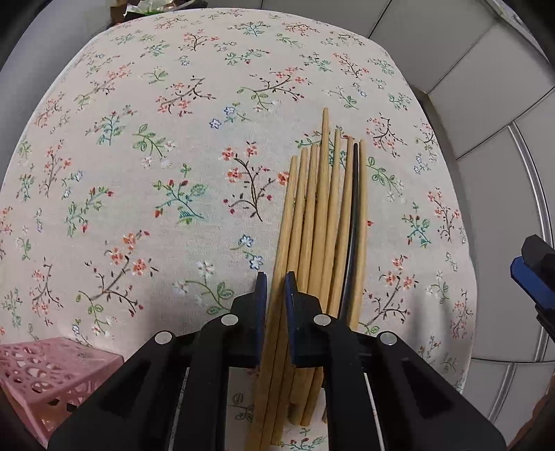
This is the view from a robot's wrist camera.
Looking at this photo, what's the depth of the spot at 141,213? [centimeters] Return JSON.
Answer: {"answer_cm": 12}
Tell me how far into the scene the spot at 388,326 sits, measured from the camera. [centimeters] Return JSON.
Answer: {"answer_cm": 14}
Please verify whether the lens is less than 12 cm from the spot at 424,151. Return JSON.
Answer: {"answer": false}
